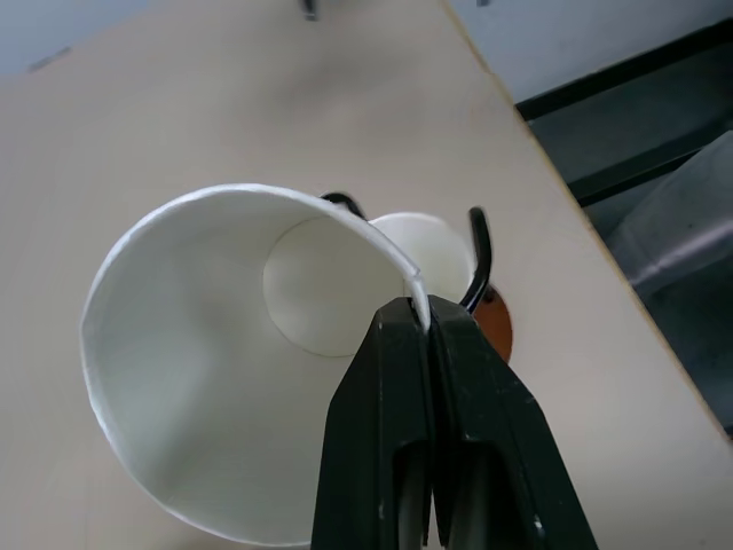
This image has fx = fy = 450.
### depth of the spot at <384, 386>
Somewhere near 6.4 centimeters.

### What depth would a depth sensor at the camera report for the spot at <548, 253>?
I'd estimate 30.2 centimeters.

### I'm wondering how far the spot at <548, 253> is from the spot at <425, 117>.
Around 15.5 centimeters.

### Am I right that the spot at <485, 123> is closer to the camera than the spot at <667, 427>, or not?
no

